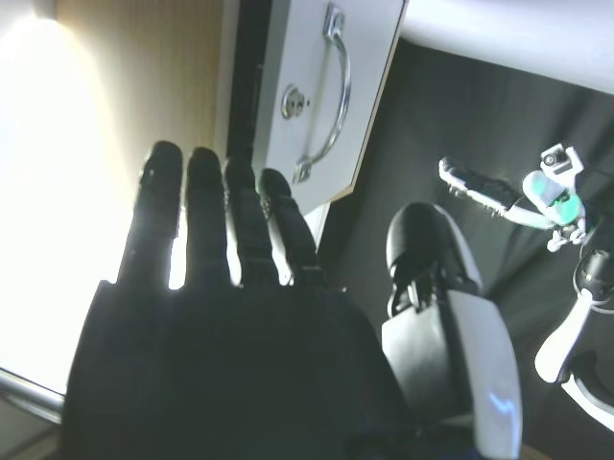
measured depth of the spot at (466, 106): 0.858m.
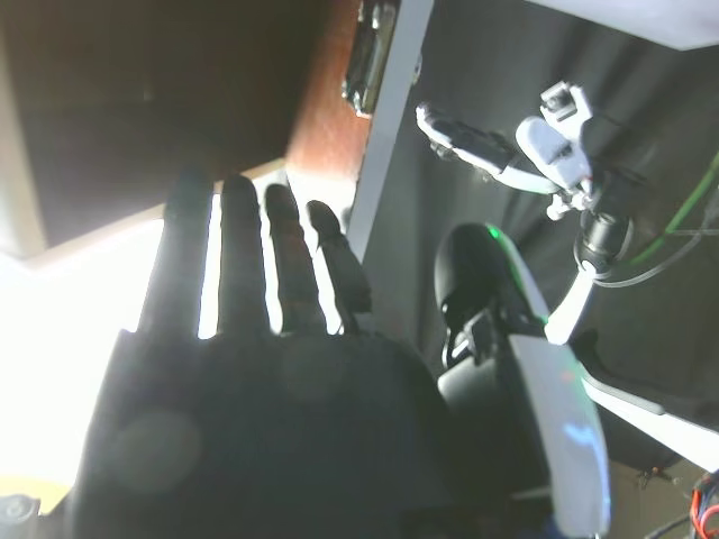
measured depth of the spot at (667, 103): 0.728m.
